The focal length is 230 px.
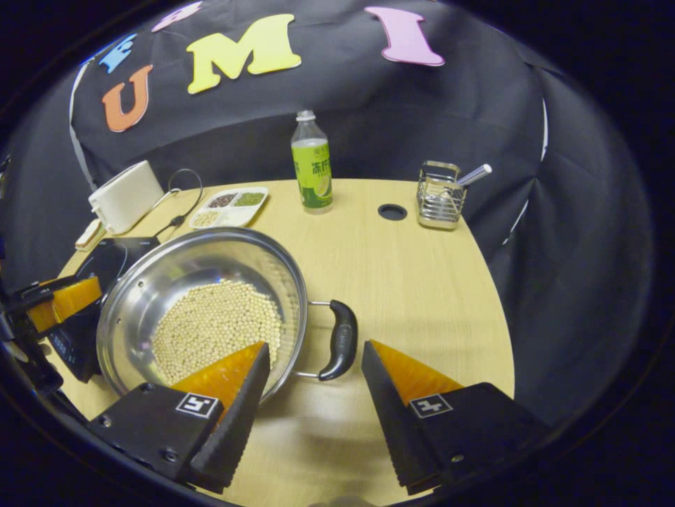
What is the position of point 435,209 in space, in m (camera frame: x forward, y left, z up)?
(0.366, -0.174, 0.088)

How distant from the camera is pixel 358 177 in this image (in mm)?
639

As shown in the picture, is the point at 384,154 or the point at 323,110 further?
the point at 384,154

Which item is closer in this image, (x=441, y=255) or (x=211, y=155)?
(x=441, y=255)

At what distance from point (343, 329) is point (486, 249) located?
34.93 inches

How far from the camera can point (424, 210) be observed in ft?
1.23

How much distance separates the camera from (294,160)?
35.4cm

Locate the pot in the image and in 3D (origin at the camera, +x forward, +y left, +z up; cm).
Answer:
[200,317], at (25.0, 18.0, -9.6)

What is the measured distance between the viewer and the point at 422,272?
309mm

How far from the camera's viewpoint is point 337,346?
0.17m

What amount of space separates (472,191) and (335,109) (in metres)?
0.51

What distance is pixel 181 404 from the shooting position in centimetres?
5.1

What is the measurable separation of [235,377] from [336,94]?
65.1cm

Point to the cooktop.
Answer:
(102, 264)

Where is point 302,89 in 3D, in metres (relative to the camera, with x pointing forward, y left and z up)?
(0.439, 0.075, 0.492)

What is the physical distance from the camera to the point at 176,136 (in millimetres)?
498

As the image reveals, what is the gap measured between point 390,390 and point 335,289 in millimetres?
213

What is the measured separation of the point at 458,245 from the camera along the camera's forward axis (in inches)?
13.65

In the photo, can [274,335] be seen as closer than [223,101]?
Yes
